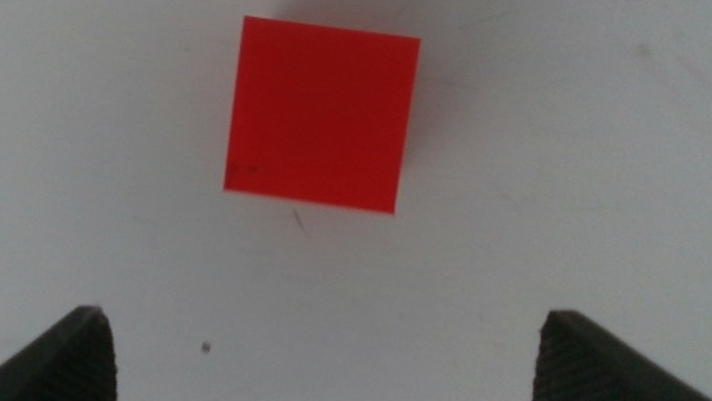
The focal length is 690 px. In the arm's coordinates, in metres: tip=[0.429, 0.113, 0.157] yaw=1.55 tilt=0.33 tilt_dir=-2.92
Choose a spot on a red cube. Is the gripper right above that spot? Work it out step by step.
Red cube: at (325, 77)
Where the gripper would land: (333, 255)
Gap right in the image ≈ -0.001 m
Gap up in the image ≈ 0.057 m
Image right, in the arm's axes = (cos(yaw), sin(yaw)) = (cos(1.55), sin(1.55)) = (0.021, 1.000)
Image up, in the arm's axes = (-sin(yaw), cos(yaw)) = (-1.000, 0.021)
Move = gap right * image right + gap up * image up = -0.001 * (0.021, 1.000) + 0.057 * (-1.000, 0.021) = (-0.057, 0.000) m
New position = tip + move = (0.429, 0.113) + (-0.057, 0.000) = (0.372, 0.113) m
Distance to move = sqrt((-0.057)^2 + 0.000^2) = 0.057 m
Lined up (within 0.02 m)? 0.057 >= 0.02, so no
